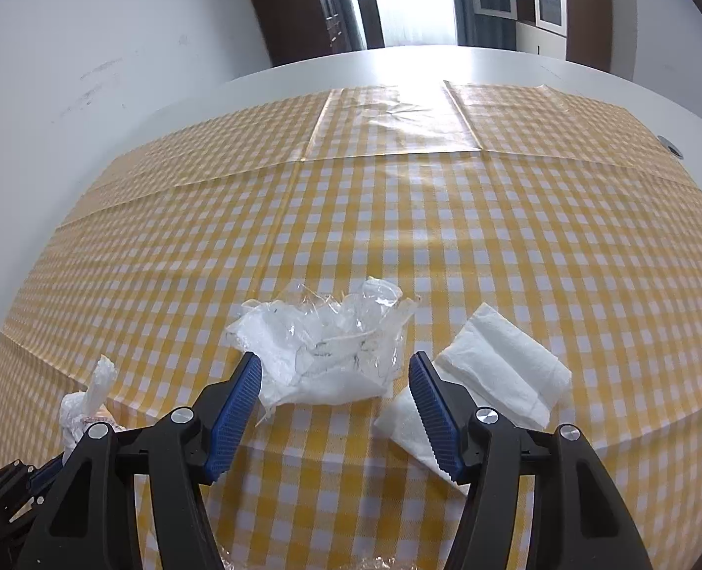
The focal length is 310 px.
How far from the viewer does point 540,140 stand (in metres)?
0.280

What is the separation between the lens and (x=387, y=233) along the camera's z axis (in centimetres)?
22.9

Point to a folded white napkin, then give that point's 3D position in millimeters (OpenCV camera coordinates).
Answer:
(495, 381), at (81, 53, 150)

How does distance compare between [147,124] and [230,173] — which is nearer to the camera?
[230,173]

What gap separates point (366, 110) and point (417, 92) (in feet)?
0.333

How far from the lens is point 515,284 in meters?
0.184

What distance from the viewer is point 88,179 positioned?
1.854 feet

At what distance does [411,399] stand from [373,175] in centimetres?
20.6

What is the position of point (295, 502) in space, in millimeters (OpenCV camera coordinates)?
(-28, 115, 129)

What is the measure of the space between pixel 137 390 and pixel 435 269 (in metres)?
0.239

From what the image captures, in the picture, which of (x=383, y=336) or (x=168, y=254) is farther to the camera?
(x=168, y=254)

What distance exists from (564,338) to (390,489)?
0.135 meters

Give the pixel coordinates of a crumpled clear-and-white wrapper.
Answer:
(322,356)

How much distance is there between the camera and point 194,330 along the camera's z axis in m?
0.206

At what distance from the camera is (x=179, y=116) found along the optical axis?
612 millimetres

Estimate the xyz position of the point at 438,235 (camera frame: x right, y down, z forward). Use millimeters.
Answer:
(65, -37, 220)

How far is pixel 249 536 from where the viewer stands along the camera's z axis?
0.117 metres

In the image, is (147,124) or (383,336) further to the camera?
(147,124)

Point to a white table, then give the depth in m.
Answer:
(436, 65), 0.491 m

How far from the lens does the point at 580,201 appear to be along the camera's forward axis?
0.216m
